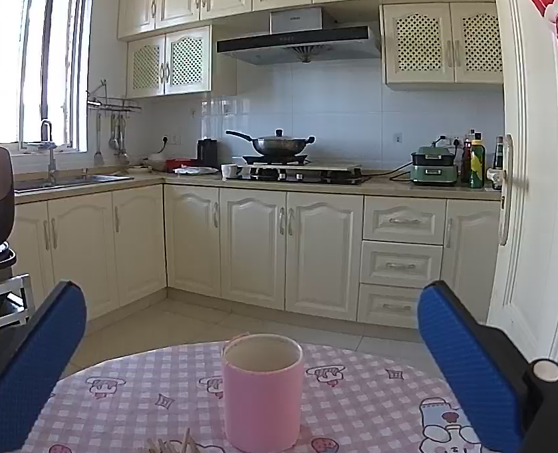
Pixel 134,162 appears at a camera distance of 284 cm.
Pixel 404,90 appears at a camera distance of 220 cm.
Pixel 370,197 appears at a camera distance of 192 cm.
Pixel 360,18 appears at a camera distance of 214 cm.
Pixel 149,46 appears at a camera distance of 256 cm.
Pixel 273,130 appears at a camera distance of 259 cm.
